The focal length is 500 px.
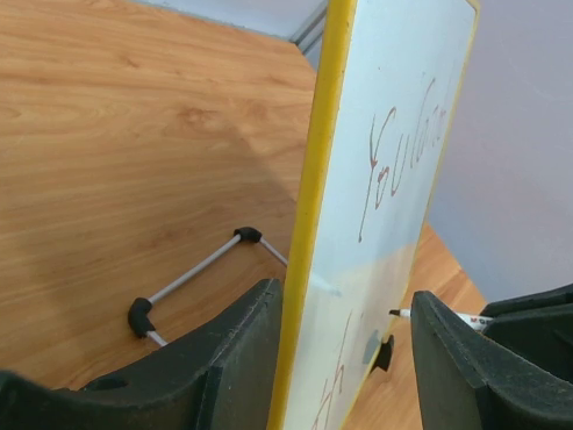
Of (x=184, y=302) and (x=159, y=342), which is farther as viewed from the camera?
(x=184, y=302)

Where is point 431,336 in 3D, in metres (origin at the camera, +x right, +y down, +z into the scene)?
(0.031, 0.026, 0.105)

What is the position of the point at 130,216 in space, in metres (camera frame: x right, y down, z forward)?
(-0.104, 0.002, 0.354)

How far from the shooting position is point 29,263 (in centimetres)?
28.4

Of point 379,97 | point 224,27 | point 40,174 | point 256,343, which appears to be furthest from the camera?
point 224,27

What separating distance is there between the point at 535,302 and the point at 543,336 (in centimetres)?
2.1

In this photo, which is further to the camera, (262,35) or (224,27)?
(262,35)

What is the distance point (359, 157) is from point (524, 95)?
65.5cm

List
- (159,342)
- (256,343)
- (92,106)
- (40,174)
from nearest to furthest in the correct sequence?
1. (256,343)
2. (159,342)
3. (40,174)
4. (92,106)

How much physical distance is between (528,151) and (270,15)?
0.437 m

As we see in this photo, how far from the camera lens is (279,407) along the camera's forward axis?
0.537 feet

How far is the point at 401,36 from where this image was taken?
174 millimetres

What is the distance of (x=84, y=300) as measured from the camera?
292 mm

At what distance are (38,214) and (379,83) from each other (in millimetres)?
228

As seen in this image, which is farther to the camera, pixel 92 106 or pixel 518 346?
pixel 92 106

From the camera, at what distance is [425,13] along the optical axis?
0.201 m

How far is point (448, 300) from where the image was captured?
0.625m

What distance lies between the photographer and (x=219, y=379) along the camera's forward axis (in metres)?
0.082

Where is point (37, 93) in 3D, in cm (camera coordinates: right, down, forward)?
(-16.8, -8.2, 36.6)

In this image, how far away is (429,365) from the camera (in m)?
0.106

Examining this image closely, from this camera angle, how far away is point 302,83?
0.734 m

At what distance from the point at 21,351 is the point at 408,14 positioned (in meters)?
0.231
